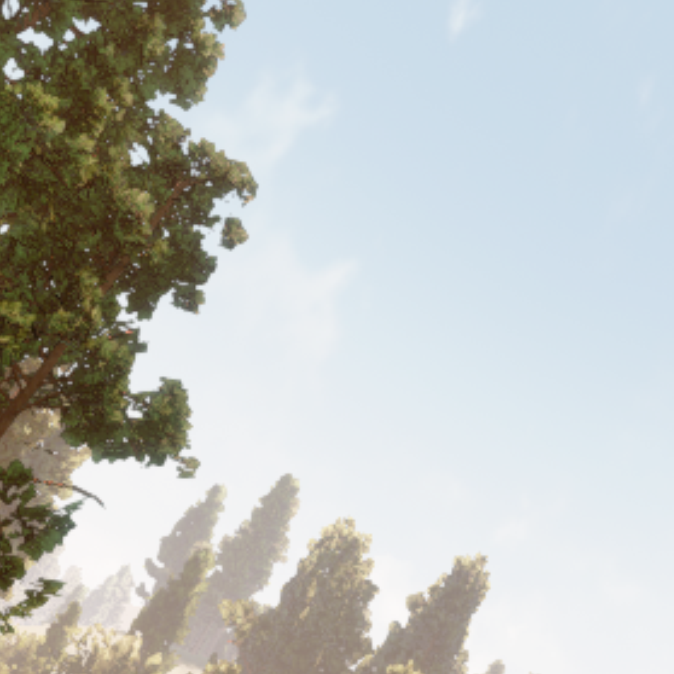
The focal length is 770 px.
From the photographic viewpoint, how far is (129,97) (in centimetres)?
3165

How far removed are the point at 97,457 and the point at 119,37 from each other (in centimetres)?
1594

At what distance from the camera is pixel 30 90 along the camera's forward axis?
84.2 feet

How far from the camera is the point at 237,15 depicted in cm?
3790

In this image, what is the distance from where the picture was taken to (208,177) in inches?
1320

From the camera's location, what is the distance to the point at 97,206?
97.1ft

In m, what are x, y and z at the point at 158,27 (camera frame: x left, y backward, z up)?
(6.21, -31.46, 10.94)

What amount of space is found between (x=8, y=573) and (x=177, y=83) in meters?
22.3

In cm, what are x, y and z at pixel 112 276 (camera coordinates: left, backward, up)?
(797, -3032, 187)

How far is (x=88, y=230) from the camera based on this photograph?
2978cm

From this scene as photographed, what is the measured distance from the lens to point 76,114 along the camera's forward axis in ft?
95.1

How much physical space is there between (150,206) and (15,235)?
435 centimetres

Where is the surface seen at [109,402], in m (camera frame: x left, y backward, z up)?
(6.69, -24.49, -2.23)

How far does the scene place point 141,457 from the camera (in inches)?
1102

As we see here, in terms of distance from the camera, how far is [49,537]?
78.2 ft
